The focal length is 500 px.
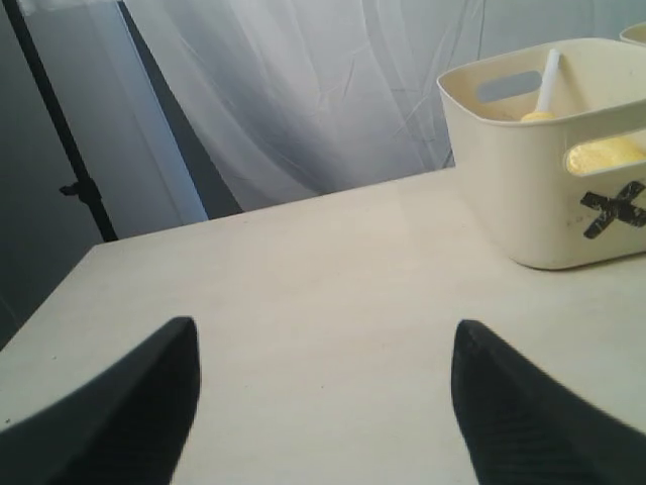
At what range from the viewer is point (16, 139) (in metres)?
0.937

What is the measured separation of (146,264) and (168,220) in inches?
22.26

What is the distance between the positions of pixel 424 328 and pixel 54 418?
360 millimetres

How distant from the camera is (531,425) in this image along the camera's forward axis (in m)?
0.079

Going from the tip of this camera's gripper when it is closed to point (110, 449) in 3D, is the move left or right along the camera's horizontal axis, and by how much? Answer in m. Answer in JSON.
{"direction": "left", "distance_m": 0.033}

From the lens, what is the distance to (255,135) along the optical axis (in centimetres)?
90.8

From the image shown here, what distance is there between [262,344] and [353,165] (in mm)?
489

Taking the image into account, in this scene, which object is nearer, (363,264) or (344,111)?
(363,264)

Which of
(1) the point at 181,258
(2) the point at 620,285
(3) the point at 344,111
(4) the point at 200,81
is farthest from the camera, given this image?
(4) the point at 200,81

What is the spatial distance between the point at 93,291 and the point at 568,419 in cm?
63.5

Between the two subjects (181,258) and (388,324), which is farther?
(181,258)

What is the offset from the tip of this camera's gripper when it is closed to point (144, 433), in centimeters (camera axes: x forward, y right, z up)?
(-3.2, -3.3, -0.6)

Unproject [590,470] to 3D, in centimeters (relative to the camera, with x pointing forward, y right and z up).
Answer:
(6.2, 3.3, -3.1)

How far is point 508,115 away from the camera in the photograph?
1.944 feet

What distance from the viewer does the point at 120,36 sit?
3.128 feet

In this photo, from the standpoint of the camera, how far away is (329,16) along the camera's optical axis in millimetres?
733

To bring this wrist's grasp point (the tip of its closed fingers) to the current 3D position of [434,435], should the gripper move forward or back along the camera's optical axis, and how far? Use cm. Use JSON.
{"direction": "forward", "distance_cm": 19.8}

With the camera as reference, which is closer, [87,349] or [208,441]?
[208,441]

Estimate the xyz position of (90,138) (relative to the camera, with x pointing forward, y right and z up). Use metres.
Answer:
(1.034, -0.477, 0.167)

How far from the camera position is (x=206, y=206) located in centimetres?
116.8

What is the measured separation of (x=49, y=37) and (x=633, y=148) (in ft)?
3.181

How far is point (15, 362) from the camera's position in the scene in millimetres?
523

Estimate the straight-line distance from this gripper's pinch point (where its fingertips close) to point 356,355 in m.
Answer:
0.292

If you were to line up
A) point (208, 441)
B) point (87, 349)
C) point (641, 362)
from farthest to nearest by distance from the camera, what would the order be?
1. point (87, 349)
2. point (208, 441)
3. point (641, 362)

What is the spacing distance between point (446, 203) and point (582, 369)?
11.00 inches

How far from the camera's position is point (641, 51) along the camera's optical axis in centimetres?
46.0

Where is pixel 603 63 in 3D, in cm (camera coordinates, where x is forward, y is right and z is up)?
(51.4, 28.8, 16.0)
